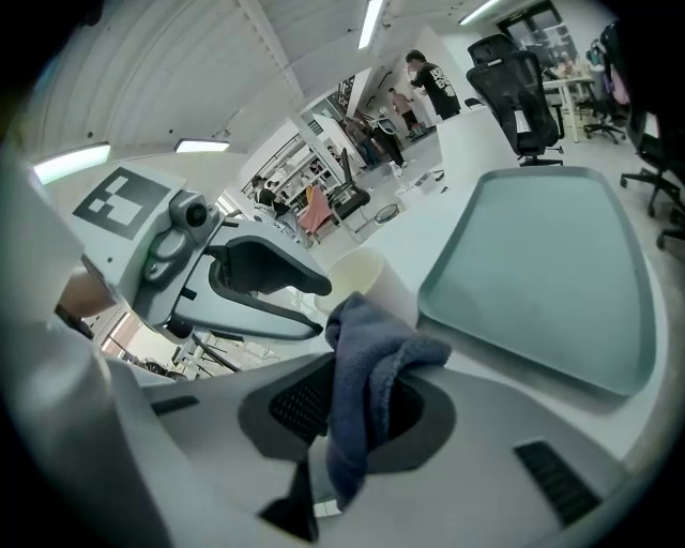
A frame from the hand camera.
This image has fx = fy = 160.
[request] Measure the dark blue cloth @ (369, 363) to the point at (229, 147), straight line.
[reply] 13.6ft
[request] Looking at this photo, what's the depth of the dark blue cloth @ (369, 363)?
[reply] 0.3ft
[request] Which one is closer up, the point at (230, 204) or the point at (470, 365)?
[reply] the point at (470, 365)
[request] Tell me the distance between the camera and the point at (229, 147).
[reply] 7.6ft
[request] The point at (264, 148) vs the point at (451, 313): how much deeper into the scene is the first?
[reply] 9.9ft
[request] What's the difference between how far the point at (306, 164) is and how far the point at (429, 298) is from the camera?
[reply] 9.6ft
